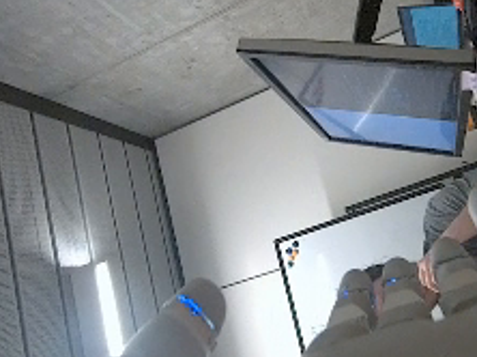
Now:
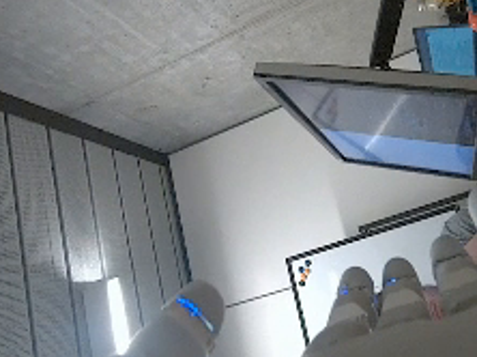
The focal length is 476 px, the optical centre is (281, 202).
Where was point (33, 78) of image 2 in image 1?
[14, 61]
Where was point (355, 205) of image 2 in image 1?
[342, 185]
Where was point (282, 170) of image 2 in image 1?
[269, 152]
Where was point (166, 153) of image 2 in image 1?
[153, 138]
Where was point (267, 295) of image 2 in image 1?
[255, 277]
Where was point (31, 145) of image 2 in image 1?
[14, 130]
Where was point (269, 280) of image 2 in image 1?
[258, 262]
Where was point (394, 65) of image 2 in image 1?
[378, 42]
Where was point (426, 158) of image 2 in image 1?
[410, 134]
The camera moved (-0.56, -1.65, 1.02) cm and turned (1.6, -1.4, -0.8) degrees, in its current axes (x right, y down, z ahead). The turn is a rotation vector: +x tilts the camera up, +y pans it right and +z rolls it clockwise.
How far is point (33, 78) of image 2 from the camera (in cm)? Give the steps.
Same point in image 1: (14, 61)
Lens distortion: small, but non-square pixels can throw off triangulation
Depth by eye ≈ 177.8 cm
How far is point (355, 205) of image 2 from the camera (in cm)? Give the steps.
Same point in image 1: (342, 185)
Lens distortion: small
Without the rotation = (342, 185) rotated by (-1.6, 1.4, 0.8) degrees = (354, 199)
Shift in y = 199 − 205 = -6 px, too small to triangulate
Depth by eye ≈ 249.1 cm
